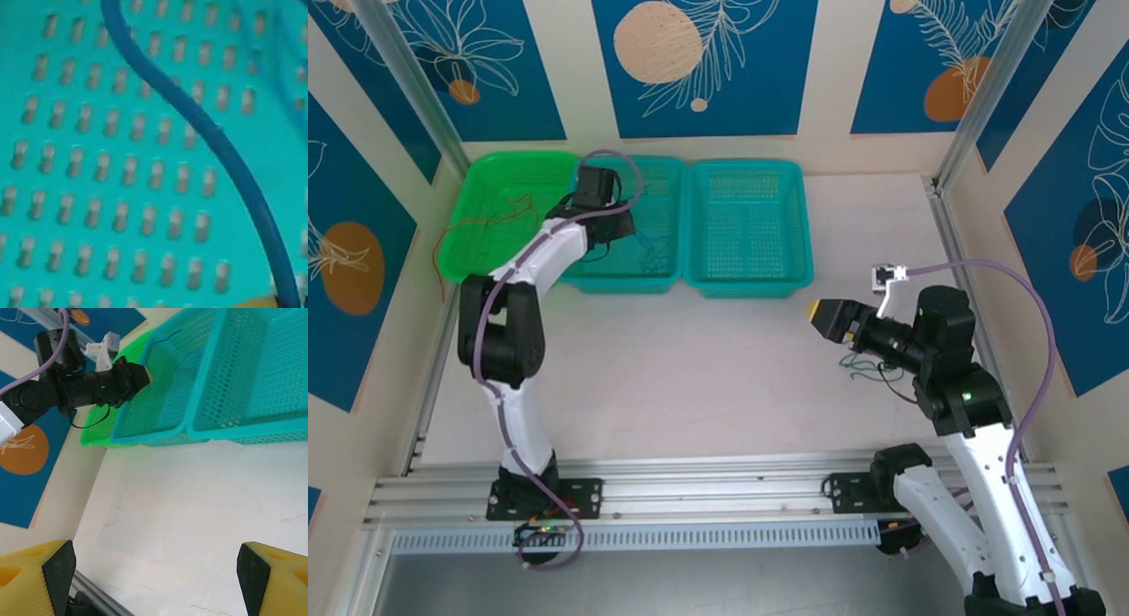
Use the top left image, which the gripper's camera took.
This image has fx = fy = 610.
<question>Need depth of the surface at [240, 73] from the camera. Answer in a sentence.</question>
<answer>Along the camera's viewing axis, the surface at [240, 73] is 21.4 centimeters out.</answer>
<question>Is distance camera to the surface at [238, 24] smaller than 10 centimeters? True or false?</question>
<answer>False</answer>
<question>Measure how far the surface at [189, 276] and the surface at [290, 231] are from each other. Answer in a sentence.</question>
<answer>The estimated distance from the surface at [290, 231] to the surface at [189, 276] is 3.6 centimeters.</answer>
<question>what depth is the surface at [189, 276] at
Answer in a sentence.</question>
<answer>The estimated depth of the surface at [189, 276] from the camera is 20.6 centimeters.</answer>
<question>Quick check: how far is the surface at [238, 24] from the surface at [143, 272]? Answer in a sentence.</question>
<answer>The distance of the surface at [238, 24] from the surface at [143, 272] is about 9.2 centimeters.</answer>
